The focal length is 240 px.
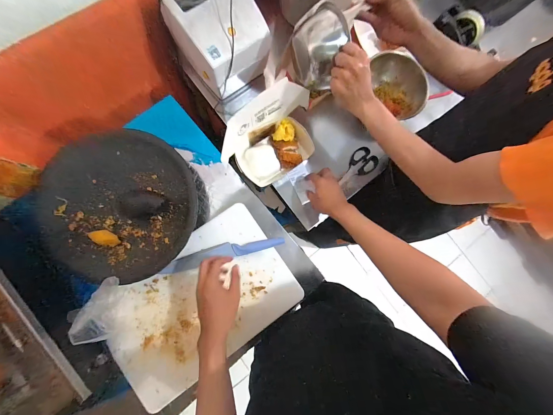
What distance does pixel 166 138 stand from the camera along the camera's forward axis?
0.622m

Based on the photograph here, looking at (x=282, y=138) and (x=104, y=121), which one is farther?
(x=104, y=121)

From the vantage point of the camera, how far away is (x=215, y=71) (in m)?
0.548

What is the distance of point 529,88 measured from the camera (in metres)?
0.401

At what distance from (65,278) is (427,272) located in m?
0.773

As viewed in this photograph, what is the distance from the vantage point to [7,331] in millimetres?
432

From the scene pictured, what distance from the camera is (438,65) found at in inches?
21.57

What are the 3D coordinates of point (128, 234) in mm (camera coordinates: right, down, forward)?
(-350, 63, 561)

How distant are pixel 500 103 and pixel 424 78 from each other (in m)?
0.270

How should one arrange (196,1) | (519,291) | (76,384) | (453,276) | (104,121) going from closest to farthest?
(453,276) < (76,384) < (196,1) < (104,121) < (519,291)

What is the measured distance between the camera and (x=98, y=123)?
0.756 meters

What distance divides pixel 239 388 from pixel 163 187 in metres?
0.540

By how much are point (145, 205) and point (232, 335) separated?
0.380m

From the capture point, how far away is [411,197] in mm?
636

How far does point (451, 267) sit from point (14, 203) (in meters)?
2.118

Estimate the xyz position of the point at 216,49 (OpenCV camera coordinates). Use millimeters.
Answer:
(-134, -352, 531)

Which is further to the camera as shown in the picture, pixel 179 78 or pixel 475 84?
pixel 179 78

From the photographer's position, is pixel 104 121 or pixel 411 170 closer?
pixel 411 170

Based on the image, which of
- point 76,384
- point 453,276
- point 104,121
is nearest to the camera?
point 453,276

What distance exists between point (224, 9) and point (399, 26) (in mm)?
387

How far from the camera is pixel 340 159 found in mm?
678

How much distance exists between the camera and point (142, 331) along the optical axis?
1.869ft

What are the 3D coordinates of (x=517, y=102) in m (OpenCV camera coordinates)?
(0.442, -0.193, 0.436)
